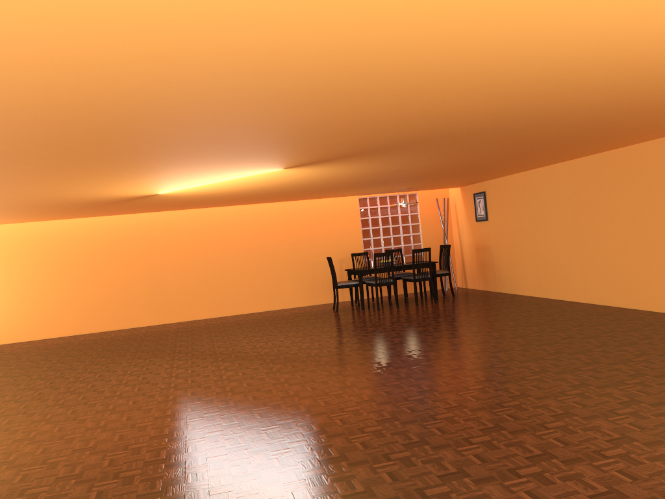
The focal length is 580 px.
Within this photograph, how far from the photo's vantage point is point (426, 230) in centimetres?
1002

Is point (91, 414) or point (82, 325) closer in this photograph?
point (91, 414)

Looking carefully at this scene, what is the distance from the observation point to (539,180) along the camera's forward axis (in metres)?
7.53

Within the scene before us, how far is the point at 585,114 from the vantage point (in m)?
3.82

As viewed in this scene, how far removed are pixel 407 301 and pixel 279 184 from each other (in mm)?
3276

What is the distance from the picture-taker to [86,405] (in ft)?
14.1

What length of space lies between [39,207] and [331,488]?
17.2 ft

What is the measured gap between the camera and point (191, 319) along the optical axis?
9.06 m

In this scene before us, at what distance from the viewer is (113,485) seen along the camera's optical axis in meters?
2.71

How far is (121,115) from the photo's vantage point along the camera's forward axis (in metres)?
2.65

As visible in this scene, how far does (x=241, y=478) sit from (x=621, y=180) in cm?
524

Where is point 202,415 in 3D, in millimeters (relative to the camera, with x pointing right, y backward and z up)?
(-843, -3727, -1074)

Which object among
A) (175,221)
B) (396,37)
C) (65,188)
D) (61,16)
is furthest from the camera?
(175,221)

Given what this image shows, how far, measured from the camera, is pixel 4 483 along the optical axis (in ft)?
9.44

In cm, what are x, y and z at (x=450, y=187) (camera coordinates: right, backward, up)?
(194, -947, 102)

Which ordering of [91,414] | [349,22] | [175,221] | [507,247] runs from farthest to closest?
[175,221]
[507,247]
[91,414]
[349,22]

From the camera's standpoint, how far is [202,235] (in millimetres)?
9111

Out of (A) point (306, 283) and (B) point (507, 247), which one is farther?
(A) point (306, 283)

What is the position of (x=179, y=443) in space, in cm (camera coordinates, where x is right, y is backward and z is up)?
(-85, -322, -108)

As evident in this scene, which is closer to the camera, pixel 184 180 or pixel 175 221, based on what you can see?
pixel 184 180

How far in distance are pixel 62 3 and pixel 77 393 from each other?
13.1ft

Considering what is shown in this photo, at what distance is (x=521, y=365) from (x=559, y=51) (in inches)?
100

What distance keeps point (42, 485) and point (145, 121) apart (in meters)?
1.84
